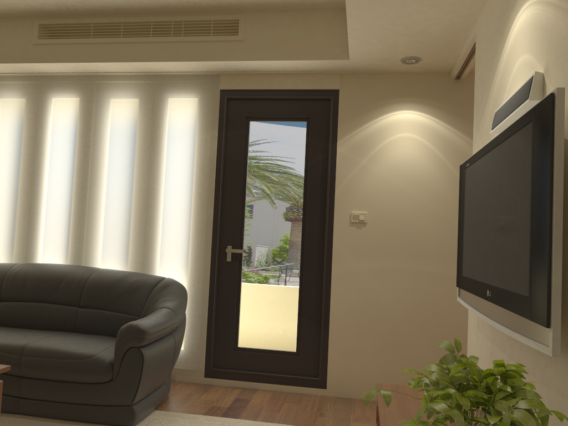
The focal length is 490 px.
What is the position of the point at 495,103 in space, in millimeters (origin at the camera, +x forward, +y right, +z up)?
(2494, 1070, 555)

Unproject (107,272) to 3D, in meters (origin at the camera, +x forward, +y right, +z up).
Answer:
(3.92, -1.40, -0.48)

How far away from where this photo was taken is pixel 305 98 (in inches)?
160

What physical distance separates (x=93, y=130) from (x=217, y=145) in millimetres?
1140

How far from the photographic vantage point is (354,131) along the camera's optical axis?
3.99 meters

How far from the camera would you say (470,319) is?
285 cm

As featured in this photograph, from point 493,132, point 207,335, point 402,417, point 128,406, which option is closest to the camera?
point 402,417

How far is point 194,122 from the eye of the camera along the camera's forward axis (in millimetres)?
4190

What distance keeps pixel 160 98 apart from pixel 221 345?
2166 millimetres

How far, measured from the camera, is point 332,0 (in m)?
3.64

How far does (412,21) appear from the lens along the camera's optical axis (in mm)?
3044

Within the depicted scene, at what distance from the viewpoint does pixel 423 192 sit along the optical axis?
387 cm

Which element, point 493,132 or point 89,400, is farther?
point 89,400

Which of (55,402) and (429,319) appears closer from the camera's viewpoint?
(55,402)

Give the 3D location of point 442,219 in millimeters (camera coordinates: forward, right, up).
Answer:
(3841, 1236, -54)

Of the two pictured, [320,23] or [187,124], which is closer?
[320,23]

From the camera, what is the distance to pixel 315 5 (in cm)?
373

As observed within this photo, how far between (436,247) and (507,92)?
5.78 ft

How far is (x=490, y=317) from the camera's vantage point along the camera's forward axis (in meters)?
2.04

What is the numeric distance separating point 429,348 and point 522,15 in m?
2.54

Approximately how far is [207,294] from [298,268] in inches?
30.8

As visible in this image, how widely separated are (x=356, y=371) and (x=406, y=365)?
392 mm

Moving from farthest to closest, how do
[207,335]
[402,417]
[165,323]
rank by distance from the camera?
1. [207,335]
2. [165,323]
3. [402,417]
